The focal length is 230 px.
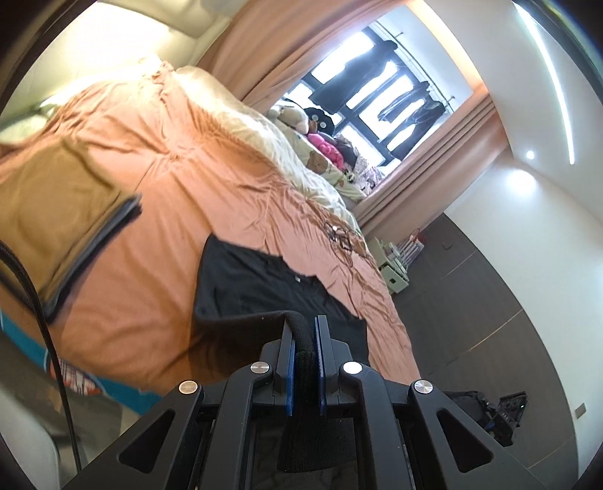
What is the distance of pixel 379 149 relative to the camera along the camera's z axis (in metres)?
2.34

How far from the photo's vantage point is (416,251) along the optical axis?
2.07 m

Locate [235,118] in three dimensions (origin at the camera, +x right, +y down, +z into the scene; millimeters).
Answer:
(-340, -715, 969)

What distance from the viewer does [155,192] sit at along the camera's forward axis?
486 mm

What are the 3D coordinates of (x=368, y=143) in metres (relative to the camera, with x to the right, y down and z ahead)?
(0.759, -1.355, 2.354)

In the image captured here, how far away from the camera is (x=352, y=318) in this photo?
0.77m

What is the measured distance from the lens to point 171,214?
1.606 feet

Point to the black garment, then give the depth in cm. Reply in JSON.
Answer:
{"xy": [260, 283], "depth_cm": 55.3}

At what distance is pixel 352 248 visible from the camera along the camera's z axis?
1.29 metres

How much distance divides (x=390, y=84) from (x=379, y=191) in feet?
4.66

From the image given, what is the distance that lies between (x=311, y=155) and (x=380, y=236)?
0.99 metres

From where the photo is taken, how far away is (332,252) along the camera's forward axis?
105.9 cm

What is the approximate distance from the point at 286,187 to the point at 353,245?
1.662ft

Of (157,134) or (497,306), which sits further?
(497,306)

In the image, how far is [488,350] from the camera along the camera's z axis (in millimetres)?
1161

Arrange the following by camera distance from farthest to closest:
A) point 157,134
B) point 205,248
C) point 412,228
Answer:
point 412,228
point 157,134
point 205,248

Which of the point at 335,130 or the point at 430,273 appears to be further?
the point at 335,130

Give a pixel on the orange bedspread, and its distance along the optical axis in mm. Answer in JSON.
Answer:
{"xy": [196, 158], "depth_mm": 745}

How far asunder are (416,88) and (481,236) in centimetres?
170.3
